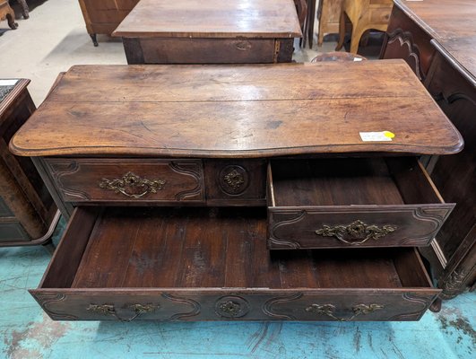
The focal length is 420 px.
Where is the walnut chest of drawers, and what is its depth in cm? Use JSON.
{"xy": [239, 193], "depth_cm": 125.1}
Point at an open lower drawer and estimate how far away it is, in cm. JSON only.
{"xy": [220, 271], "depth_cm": 130.8}
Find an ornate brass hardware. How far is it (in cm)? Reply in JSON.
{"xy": [332, 310], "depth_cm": 118.1}
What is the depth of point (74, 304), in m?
1.147
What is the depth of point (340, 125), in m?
1.146
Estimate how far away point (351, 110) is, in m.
1.193
